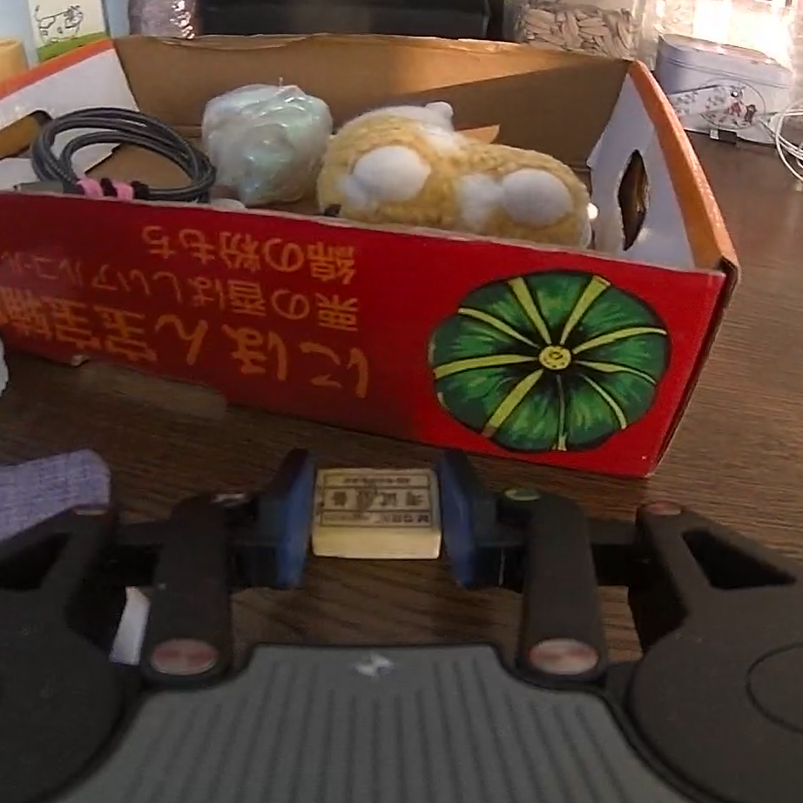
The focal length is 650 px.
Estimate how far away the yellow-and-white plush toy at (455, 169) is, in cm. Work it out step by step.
Real span ≈ 9.6 cm
Edge pixels: (324, 154), (585, 185)
Span in the image = sqrt((585 - 324)^2 + (185 - 154)^2) = 263 px
Distance = focal length * real span / span in the image = 650 * 9.6 / 263 = 23.7 cm
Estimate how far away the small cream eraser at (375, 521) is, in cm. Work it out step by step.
Real span ≈ 2.2 cm
Edge pixels: (375, 468), (376, 560)
Span in the image = sqrt((376 - 375)^2 + (560 - 468)^2) = 92 px
Distance = focal length * real span / span in the image = 650 * 2.2 / 92 = 15.5 cm
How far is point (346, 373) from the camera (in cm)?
17.5
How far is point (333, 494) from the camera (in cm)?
15.0
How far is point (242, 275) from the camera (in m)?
0.163
